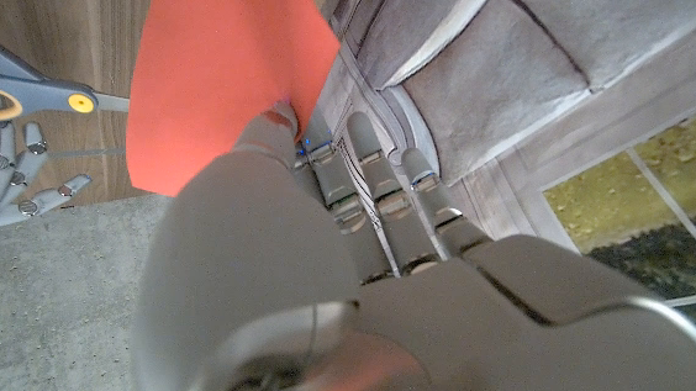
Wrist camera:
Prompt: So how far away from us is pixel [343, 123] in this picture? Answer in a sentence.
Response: From the lens, pixel [343, 123] is about 56.1 cm away.

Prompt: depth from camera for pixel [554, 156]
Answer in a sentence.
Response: From the viewpoint of this photo, pixel [554, 156] is 32.8 cm away.

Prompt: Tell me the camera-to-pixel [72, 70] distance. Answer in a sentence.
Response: In this image, the depth of pixel [72, 70] is roughly 39.2 cm.

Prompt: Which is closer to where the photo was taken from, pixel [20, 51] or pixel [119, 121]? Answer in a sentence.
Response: Between pixel [119, 121] and pixel [20, 51], the nearer to the camera turns out to be pixel [20, 51].

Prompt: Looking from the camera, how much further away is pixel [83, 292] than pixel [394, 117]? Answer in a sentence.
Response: Behind pixel [394, 117], at a greater camera distance, sits pixel [83, 292], by 12.3 cm.

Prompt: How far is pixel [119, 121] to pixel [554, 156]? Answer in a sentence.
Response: The 3D distance between pixel [119, 121] and pixel [554, 156] comes to 70.5 cm.

